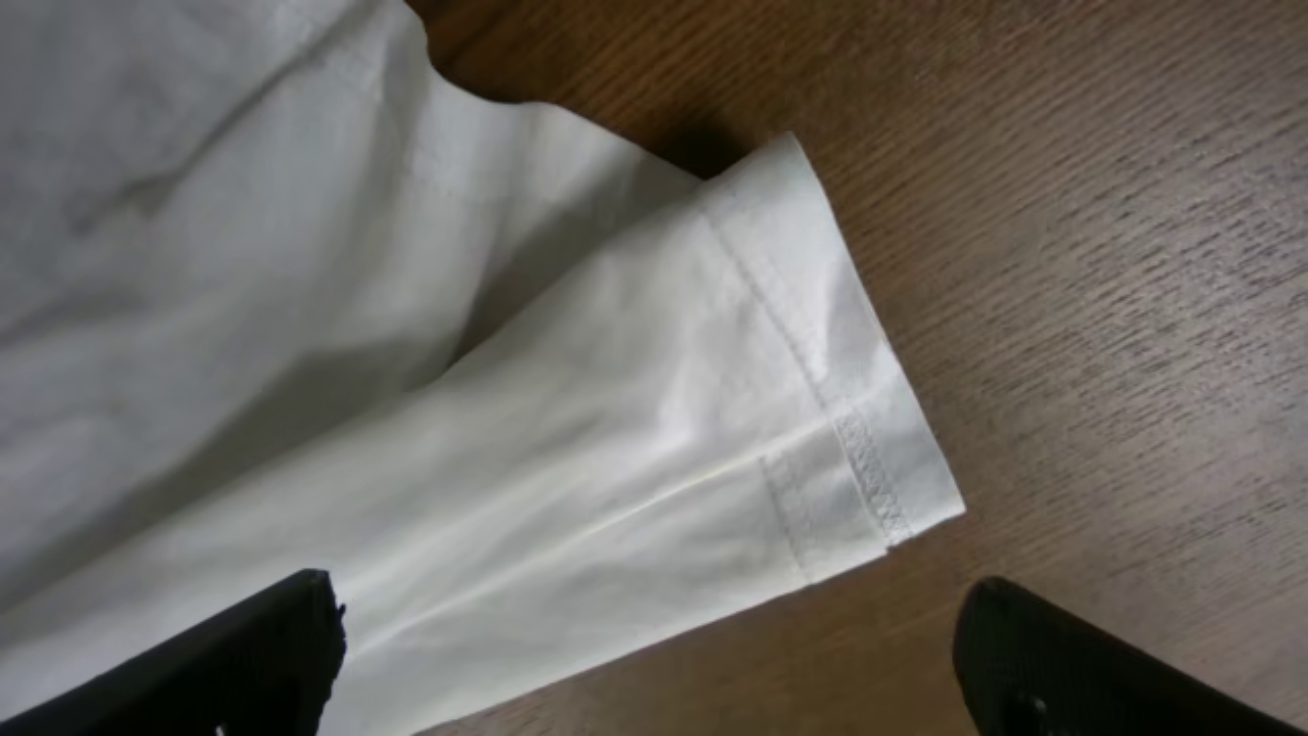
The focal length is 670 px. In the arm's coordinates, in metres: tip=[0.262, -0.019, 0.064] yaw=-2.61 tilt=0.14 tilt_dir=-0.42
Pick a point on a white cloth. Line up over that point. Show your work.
White cloth: pixel (301, 225)
Where the gripper would land: (672, 419)
Gap right in the picture ~ -0.090 m
Gap up in the picture ~ 0.045 m
Picture right, in the arm's axes = (cos(yaw), sin(yaw)) = (cos(-2.61), sin(-2.61)) = (-0.862, -0.507)
Picture up, in the arm's axes = (-sin(yaw), cos(yaw)) = (0.507, -0.862)
Move = gap right * picture right + gap up * picture up = -0.090 * (-0.862, -0.507) + 0.045 * (0.507, -0.862) = (0.100, 0.007) m
New position = tip + move = (0.262, -0.019) + (0.100, 0.007) = (0.362, -0.012) m
Distance to move = sqrt(0.100**2 + 0.007**2) = 0.100 m
Already lined up (within 0.02 m)? 0.100 >= 0.02, so no
